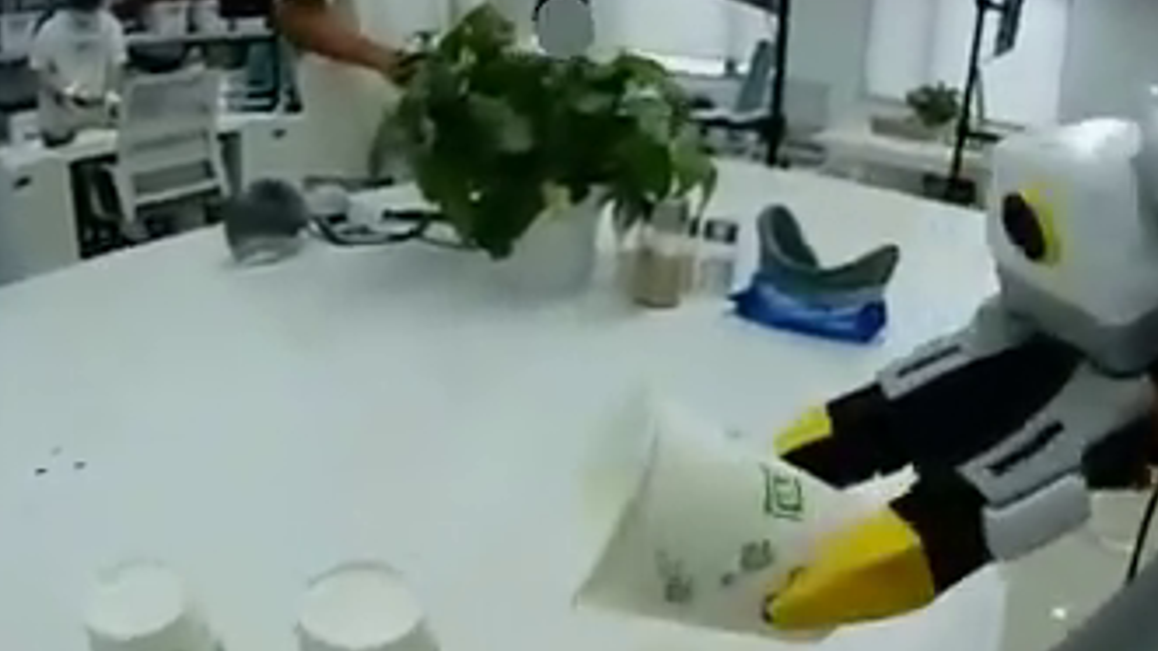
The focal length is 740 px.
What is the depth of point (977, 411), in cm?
24.4
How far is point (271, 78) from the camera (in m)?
3.736
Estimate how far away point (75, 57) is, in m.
2.950
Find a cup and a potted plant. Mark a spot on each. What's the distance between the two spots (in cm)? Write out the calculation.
Cup: pixel (362, 635), depth: about 25.6 cm
Potted plant: pixel (519, 138), depth: about 74.3 cm
Offset across the image: about 33.1 cm
Depth offset = 74.3 - 25.6 = 48.7 cm
Total distance = sqrt(offset across the image^2 + depth offset^2) = sqrt(33.1^2 + 48.7^2) = 58.9 cm
